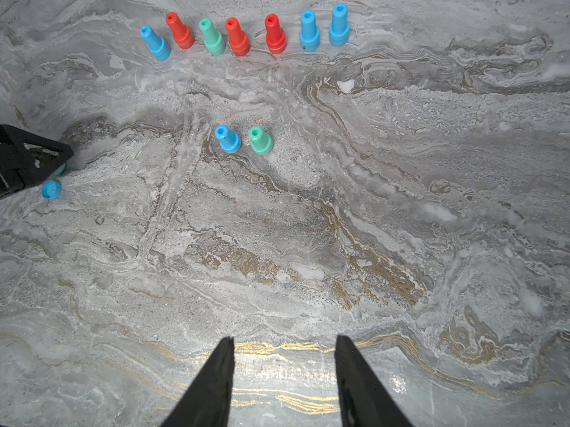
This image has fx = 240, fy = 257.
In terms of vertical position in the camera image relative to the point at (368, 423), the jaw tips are further up.
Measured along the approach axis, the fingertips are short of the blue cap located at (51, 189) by 27 cm.
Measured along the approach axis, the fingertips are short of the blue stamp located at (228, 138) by 24 cm.
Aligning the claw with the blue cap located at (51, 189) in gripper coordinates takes 35 cm left and 4 cm down.
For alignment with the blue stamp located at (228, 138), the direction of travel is left.
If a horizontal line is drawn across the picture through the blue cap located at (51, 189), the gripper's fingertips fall below it.
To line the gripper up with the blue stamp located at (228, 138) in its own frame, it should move 7 cm left and 3 cm up.
